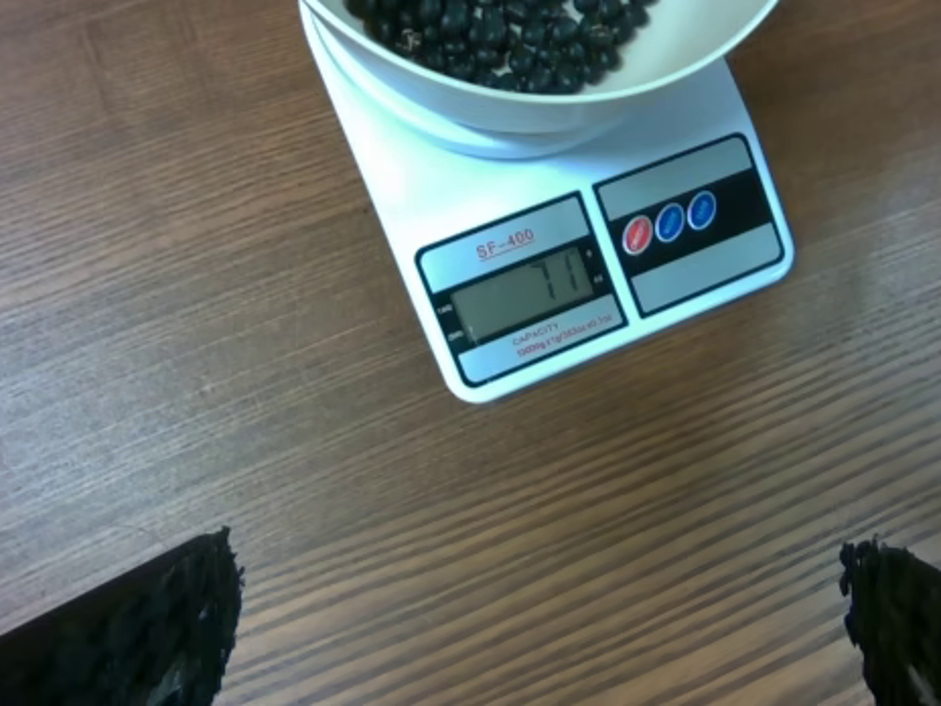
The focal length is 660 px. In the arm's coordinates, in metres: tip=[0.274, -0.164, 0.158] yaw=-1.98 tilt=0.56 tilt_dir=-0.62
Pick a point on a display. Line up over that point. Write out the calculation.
Display: at (542, 287)
Where the gripper would land: (500, 466)
Offset right in the image ~ 0.014 m
Offset up in the image ~ 0.069 m
Image right, in the arm's axes = (cos(yaw), sin(yaw)) = (cos(-1.98), sin(-1.98)) = (-0.398, -0.917)
Image up, in the arm's axes = (-sin(yaw), cos(yaw)) = (0.917, -0.398)
Move = offset right * image right + offset up * image up = 0.014 * (-0.398, -0.917) + 0.069 * (0.917, -0.398) = (0.058, -0.040) m
Target = tip + move = (0.274, -0.164) + (0.058, -0.040) = (0.332, -0.204) m
Length of the move = sqrt(0.058**2 + (-0.040)**2) = 0.070 m
Lined up before moving (within 0.02 m)? 0.070 >= 0.02, so no
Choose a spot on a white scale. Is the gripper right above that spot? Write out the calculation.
White scale: at (572, 248)
Where the gripper would land: (500, 466)
Offset right in the image ~ 0.026 m
Offset up in the image ~ 0.084 m
Image right, in the arm's axes = (cos(yaw), sin(yaw)) = (cos(-1.98), sin(-1.98)) = (-0.398, -0.917)
Image up, in the arm's axes = (-sin(yaw), cos(yaw)) = (0.917, -0.398)
Move = offset right * image right + offset up * image up = 0.026 * (-0.398, -0.917) + 0.084 * (0.917, -0.398) = (0.067, -0.057) m
Target = tip + move = (0.274, -0.164) + (0.067, -0.057) = (0.341, -0.221) m
Length of the move = sqrt(0.067**2 + (-0.057)**2) = 0.088 m
Lined up (within 0.02 m)? 0.088 >= 0.02, so no
